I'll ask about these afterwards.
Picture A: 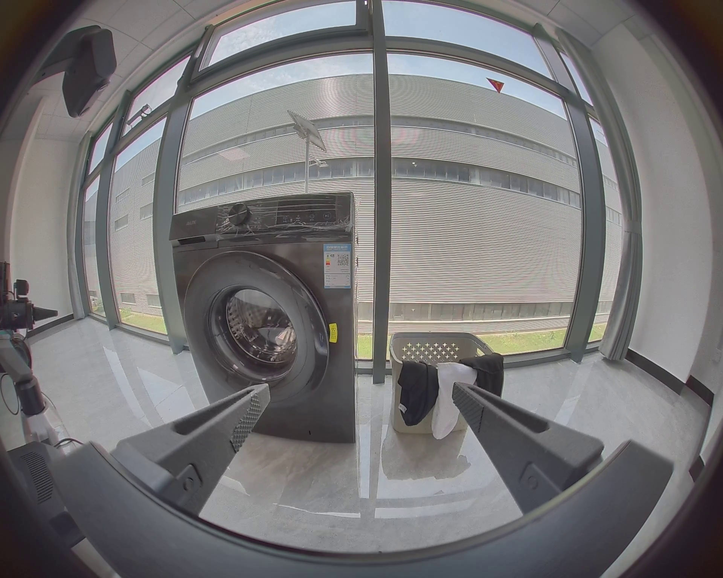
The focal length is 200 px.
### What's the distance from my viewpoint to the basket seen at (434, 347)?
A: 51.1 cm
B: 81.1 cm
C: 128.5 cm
B

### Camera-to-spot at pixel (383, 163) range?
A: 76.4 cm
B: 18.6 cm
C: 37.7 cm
A

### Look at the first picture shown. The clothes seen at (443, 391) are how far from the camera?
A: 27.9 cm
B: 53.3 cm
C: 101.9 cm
B

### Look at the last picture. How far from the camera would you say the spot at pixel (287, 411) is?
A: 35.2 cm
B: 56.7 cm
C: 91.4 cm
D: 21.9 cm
B

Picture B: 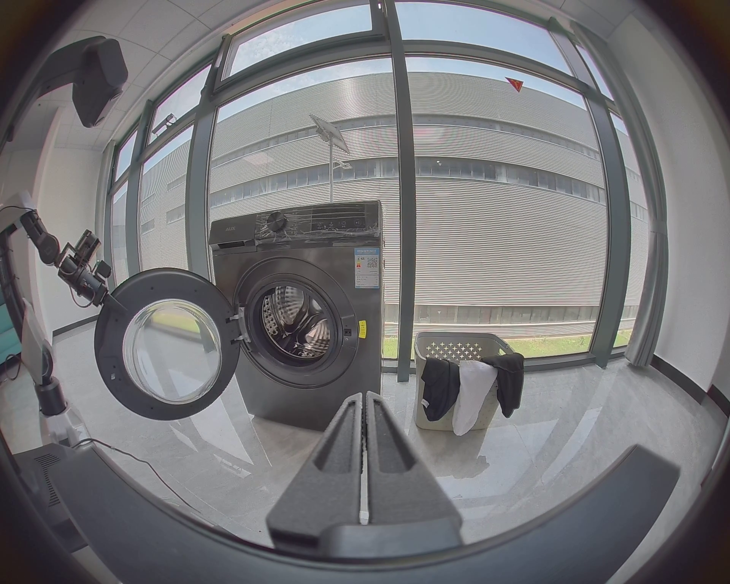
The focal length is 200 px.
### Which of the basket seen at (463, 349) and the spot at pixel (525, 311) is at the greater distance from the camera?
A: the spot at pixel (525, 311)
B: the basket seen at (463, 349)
A

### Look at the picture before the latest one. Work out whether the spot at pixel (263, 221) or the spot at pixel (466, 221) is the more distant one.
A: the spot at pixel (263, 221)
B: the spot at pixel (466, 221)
B

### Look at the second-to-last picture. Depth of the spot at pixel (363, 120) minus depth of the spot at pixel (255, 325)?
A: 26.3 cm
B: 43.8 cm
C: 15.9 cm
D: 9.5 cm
A

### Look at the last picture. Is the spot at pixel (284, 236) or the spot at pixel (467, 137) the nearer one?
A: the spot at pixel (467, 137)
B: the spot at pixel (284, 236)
B

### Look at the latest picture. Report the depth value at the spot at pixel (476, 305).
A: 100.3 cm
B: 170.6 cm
A

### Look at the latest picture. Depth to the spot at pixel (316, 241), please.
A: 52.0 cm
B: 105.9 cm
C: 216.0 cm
A

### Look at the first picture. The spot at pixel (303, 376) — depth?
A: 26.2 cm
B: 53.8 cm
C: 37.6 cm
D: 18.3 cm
B

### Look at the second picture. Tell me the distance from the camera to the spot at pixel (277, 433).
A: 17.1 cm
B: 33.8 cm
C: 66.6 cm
C

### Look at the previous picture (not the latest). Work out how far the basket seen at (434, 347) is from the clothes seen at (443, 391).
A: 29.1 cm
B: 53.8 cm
A

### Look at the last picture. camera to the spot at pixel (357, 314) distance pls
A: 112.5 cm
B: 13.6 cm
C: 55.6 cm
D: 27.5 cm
C

